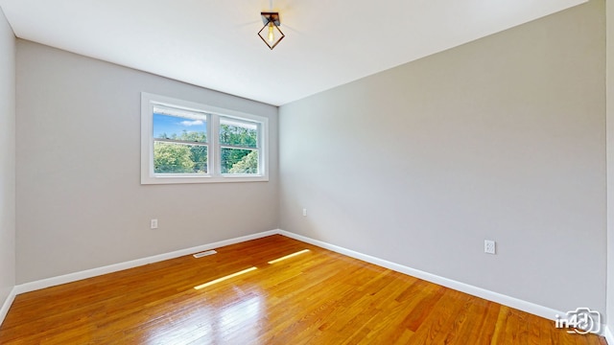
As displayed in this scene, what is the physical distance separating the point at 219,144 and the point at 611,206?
4.04 meters

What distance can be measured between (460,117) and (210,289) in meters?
2.96

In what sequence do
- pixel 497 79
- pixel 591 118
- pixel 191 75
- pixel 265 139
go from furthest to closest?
1. pixel 265 139
2. pixel 191 75
3. pixel 497 79
4. pixel 591 118

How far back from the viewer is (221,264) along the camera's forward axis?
2959 mm

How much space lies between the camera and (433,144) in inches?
99.6

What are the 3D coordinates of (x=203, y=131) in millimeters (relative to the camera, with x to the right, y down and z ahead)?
(-1534, -607, 3586)

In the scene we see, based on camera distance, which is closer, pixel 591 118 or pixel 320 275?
pixel 591 118

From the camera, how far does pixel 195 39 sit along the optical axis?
7.36 feet

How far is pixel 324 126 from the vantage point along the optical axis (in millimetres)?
3641

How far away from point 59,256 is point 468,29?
4441mm

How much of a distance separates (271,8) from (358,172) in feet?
6.85

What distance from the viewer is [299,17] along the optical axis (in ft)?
6.35

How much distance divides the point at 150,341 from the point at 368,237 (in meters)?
2.38

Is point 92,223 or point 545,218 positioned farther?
point 92,223

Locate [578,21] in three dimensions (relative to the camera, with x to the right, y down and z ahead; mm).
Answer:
(2002, -1116, 1780)

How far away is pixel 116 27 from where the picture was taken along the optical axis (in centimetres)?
206

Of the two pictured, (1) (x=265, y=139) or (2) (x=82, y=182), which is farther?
(1) (x=265, y=139)

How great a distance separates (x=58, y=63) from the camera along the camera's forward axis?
2430 millimetres

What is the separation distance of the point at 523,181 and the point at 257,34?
2611mm

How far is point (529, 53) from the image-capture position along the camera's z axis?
6.48 ft

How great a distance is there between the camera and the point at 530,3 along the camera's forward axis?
176 centimetres

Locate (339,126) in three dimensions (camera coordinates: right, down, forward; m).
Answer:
(0.46, -0.65, 3.44)

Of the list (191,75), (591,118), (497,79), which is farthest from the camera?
(191,75)
